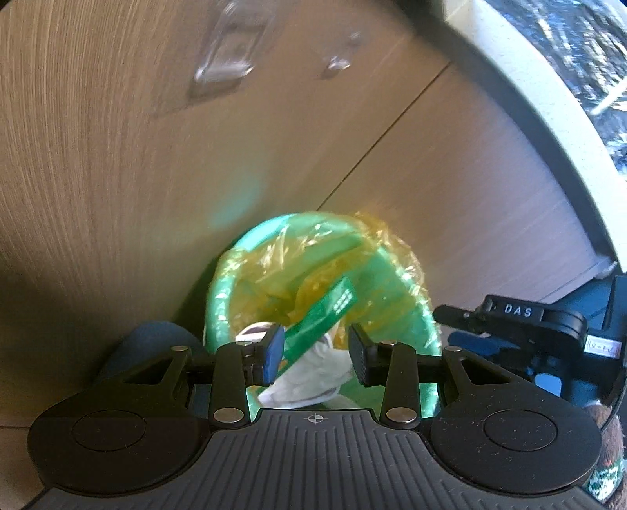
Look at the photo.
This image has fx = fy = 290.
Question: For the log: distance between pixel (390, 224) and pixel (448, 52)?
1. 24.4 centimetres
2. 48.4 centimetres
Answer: 1.

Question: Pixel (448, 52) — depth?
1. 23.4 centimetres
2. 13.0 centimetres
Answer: 1.

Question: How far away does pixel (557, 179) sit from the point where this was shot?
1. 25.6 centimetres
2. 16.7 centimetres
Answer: 1.

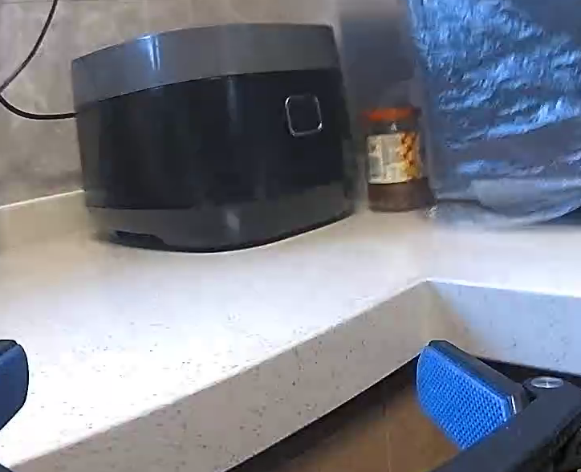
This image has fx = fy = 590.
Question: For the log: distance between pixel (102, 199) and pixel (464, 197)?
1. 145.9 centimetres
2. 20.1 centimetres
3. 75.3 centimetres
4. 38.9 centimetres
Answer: 4.

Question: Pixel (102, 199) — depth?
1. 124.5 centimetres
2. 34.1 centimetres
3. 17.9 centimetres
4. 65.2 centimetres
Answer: 4.

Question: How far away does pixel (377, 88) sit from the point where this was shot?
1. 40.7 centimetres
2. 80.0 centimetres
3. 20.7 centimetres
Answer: 2.

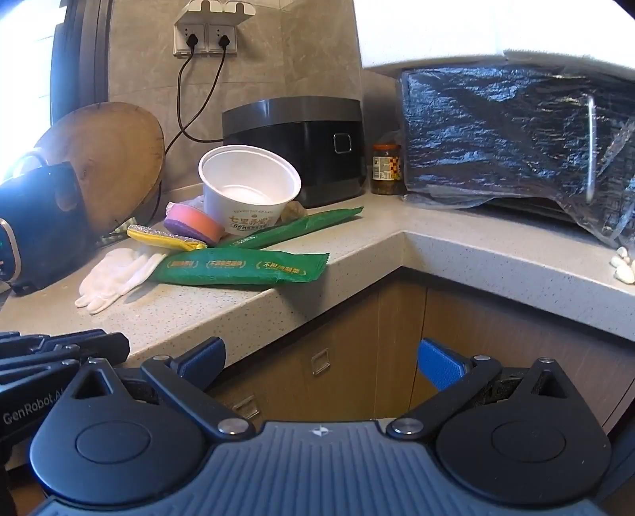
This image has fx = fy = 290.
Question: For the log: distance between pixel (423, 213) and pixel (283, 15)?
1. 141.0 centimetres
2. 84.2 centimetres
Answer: 2.

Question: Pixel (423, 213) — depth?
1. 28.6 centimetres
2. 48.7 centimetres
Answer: 2.

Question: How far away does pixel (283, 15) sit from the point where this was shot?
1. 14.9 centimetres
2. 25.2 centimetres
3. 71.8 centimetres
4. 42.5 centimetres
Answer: 3.

